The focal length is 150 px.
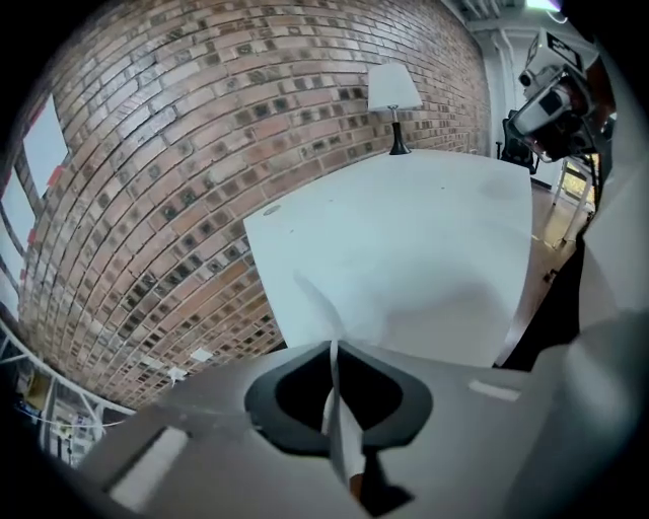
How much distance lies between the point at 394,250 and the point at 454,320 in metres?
0.095

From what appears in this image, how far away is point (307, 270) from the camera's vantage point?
0.619 feet

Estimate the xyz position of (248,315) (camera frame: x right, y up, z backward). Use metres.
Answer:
(-0.384, -0.243, -0.661)

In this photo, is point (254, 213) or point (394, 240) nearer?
point (394, 240)

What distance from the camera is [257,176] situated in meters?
0.432

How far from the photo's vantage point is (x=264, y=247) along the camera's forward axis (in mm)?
268

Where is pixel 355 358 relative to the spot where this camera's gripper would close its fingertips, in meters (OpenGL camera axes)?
(0.007, -0.003, 0.026)

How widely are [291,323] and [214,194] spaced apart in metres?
0.490

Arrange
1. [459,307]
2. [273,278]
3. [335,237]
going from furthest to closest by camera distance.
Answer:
[335,237] > [273,278] > [459,307]

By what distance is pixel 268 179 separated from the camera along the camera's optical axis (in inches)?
17.93

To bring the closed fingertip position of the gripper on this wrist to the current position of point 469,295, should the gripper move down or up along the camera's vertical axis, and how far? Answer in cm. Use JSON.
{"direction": "up", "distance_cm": 2.7}

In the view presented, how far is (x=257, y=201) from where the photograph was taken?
47.0 cm

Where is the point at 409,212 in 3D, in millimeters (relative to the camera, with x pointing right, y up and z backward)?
(121, 80, -211)

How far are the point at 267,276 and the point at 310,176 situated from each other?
0.473 m

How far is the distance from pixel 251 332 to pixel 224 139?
0.836m

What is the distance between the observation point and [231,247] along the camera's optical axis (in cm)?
49.1

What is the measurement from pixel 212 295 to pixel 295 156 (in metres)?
0.615

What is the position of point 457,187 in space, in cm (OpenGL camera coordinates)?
(24.9, 15.2, -22.8)

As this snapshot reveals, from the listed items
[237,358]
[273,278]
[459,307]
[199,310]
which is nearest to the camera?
[459,307]

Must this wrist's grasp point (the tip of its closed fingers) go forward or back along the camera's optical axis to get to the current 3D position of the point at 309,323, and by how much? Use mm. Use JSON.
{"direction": "forward", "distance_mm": 26}

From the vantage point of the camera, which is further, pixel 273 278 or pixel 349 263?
pixel 273 278

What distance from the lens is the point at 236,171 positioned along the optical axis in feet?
1.285

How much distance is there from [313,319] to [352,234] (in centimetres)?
13.0

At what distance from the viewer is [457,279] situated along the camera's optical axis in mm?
118

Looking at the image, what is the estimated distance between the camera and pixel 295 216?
0.327m

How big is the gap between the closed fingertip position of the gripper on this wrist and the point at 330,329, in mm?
26
